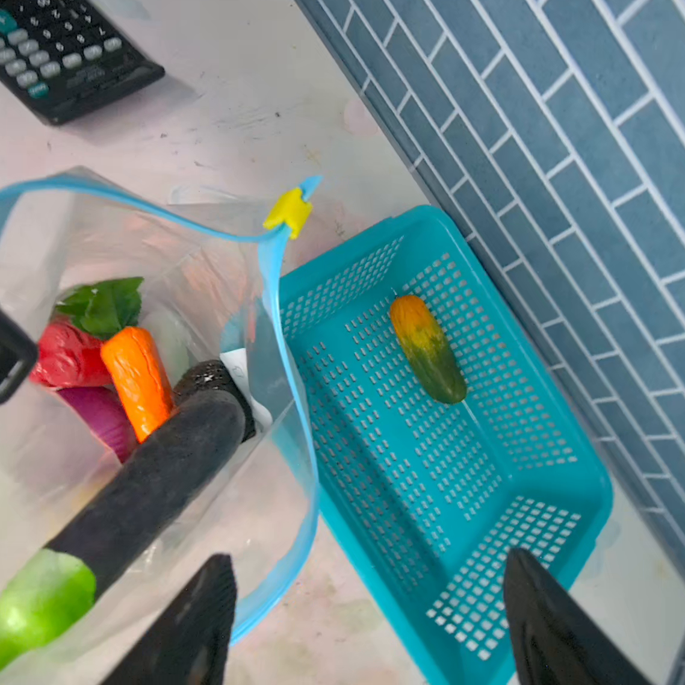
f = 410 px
toward the carrot at 131,357, the camera-relative depth direction for the basket at 448,485: closer
Side of the basket at 448,485 the gripper is on (as seen in the image): left
Horizontally in the image, the carrot at 131,357 is, relative to the basket at 448,485, to the left.
Considering only the image's vertical axis, the way the carrot at 131,357 lies from the basket at 448,485 is up.
